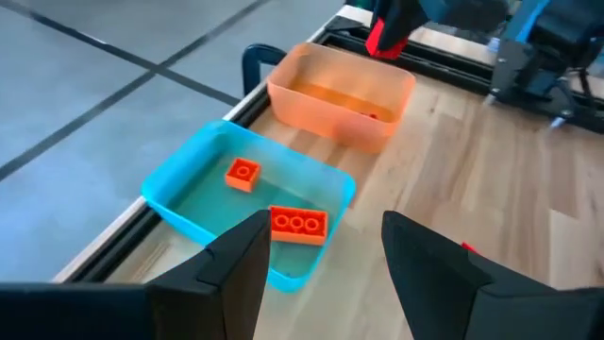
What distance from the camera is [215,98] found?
1.892 m

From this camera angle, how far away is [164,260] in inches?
12.52

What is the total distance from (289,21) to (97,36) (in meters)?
1.496

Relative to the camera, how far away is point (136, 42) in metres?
2.275

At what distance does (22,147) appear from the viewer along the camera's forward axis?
1.552 meters

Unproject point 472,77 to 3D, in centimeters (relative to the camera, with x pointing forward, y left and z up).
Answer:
(54.1, -30.1, 16.9)

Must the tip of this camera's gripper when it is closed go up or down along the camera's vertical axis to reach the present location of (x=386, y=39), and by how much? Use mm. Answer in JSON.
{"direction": "up", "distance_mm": 147}

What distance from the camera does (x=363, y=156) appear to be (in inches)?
16.90

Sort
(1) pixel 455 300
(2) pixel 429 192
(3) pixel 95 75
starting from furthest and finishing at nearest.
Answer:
(3) pixel 95 75 → (2) pixel 429 192 → (1) pixel 455 300

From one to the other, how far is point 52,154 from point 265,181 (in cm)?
166.2

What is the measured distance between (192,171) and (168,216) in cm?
7.7

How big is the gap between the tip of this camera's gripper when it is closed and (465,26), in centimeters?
18.1

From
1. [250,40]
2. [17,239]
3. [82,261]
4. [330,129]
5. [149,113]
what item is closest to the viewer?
[82,261]

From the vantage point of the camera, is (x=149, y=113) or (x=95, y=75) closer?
(x=149, y=113)

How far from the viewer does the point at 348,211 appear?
0.372 metres

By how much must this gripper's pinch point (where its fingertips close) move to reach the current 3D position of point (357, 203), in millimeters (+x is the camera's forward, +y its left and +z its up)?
(270, -56, -19)

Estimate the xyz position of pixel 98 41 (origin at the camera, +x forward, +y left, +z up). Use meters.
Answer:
(2.252, 1.528, 0.981)

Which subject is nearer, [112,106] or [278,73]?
[278,73]

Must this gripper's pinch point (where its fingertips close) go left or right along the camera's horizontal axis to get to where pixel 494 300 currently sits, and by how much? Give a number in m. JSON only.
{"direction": "right", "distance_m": 0.024}

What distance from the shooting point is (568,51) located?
424 millimetres

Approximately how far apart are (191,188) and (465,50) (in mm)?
595

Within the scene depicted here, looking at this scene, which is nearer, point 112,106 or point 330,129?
point 330,129

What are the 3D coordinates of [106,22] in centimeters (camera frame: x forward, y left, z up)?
(241.8, 158.1, 120.4)

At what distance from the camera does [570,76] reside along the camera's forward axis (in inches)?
21.81

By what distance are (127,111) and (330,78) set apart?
165.2cm

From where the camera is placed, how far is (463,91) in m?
0.540

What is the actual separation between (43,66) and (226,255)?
265.9 cm
